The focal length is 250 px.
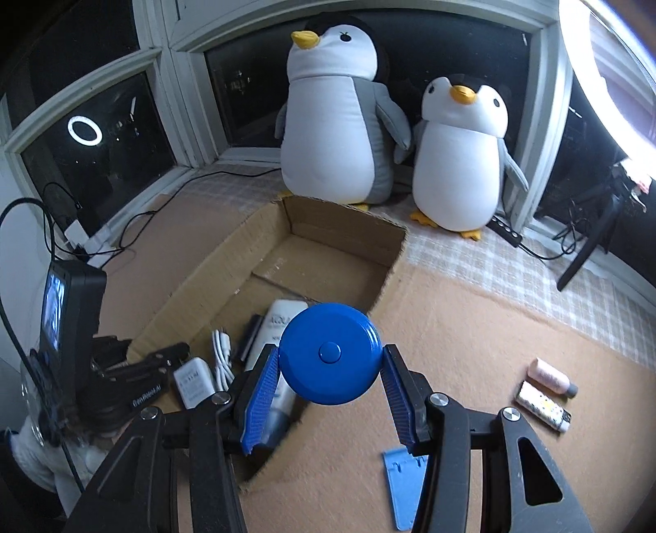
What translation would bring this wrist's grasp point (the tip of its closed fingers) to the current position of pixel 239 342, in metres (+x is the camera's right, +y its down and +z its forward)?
(-0.084, 0.017, 0.092)

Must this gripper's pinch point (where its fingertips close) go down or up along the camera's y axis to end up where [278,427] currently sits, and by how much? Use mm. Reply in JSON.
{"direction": "down", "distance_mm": 65}

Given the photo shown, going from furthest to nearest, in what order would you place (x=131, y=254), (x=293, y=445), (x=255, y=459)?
(x=131, y=254), (x=255, y=459), (x=293, y=445)

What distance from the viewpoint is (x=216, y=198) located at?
438 millimetres

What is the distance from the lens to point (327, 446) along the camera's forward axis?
0.583ft

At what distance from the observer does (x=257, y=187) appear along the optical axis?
44.5 cm

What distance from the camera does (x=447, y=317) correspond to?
23.9 cm

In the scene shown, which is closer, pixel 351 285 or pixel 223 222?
pixel 351 285

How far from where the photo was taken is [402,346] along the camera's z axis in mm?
227

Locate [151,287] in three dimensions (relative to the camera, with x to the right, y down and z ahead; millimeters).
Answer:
(-261, 4, 309)

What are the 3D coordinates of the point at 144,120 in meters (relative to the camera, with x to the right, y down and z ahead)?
(-0.453, -0.405, 0.399)

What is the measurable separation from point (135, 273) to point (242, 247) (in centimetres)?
23.7

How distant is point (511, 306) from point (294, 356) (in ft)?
0.837

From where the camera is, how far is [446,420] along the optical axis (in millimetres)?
65

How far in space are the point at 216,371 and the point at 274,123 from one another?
0.499m

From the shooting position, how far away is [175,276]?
1.037 ft

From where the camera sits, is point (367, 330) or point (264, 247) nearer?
point (367, 330)

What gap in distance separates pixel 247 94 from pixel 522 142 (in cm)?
53.7

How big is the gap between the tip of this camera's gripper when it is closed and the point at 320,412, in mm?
73

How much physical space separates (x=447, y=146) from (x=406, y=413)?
279 mm

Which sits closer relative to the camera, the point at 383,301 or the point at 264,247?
the point at 383,301

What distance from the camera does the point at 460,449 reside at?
0.170 ft

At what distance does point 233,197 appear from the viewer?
1.410 ft

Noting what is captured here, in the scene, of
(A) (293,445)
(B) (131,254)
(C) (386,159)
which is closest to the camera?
(A) (293,445)

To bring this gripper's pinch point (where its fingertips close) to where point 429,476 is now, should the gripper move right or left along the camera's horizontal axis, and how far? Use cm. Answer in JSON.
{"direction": "right", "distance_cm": 2.5}

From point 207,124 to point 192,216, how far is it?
0.287 metres

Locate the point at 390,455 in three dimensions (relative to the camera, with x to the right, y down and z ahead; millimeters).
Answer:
(49, 136, 165)
